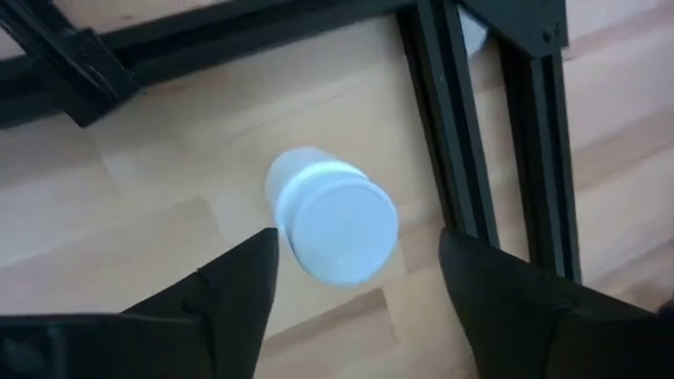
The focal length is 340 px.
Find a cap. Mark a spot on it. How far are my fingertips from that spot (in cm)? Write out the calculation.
Where the fingertips would meet: pixel (368, 247), depth: about 10.9 cm
Cap: pixel (342, 232), depth: about 10.8 cm
Ahead = object depth - fingertip depth = 10.8 - 10.9 = -0.1 cm
Right of the fingertips: about -0.8 cm
Down from the fingertips: about -0.5 cm
Distance = sqrt(ahead^2 + right^2 + down^2) = sqrt((-0.1)^2 + (-0.8)^2 + (-0.5)^2) = 0.9 cm
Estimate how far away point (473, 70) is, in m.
0.182
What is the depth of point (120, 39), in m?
0.121
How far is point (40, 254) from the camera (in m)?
0.149
